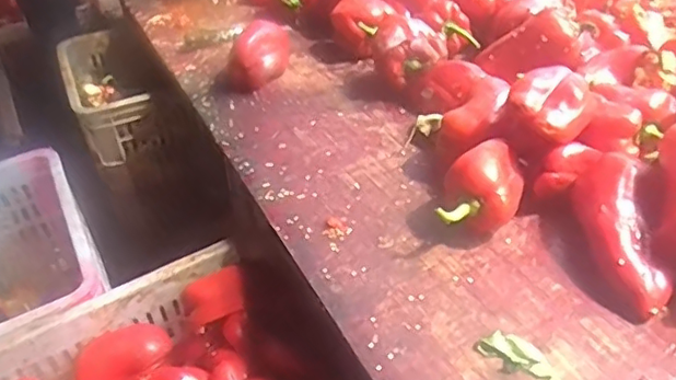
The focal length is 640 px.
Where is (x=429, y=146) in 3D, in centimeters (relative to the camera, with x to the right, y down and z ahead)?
(11.0, -5.3, 77.8)

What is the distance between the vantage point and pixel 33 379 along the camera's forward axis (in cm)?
70.1

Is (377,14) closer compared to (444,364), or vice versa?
(444,364)

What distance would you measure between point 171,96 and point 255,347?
0.573 m

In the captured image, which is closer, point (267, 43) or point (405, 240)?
point (405, 240)

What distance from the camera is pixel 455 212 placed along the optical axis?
60.9 centimetres

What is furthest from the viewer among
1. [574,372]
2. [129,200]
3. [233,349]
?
[129,200]

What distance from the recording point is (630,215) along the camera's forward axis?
1.946ft

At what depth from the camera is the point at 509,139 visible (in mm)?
655

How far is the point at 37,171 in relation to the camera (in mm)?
987

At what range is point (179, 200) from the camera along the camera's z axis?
1.318 metres

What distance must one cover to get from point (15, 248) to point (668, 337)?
0.947 m

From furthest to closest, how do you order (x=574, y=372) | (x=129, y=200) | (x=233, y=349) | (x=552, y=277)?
(x=129, y=200) → (x=233, y=349) → (x=552, y=277) → (x=574, y=372)

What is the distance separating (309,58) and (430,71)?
0.245m

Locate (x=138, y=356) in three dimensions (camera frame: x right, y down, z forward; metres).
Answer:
(-0.217, 0.181, 0.699)

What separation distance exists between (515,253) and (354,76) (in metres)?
0.409

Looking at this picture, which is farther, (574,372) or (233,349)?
(233,349)

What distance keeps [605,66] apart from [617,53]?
30 mm

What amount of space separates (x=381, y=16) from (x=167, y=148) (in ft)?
1.630

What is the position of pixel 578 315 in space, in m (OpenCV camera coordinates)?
(0.211, 0.111, 0.570)

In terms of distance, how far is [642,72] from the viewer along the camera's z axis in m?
0.776

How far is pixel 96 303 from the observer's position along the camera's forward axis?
72.2 cm

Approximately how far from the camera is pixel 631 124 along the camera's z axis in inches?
26.19
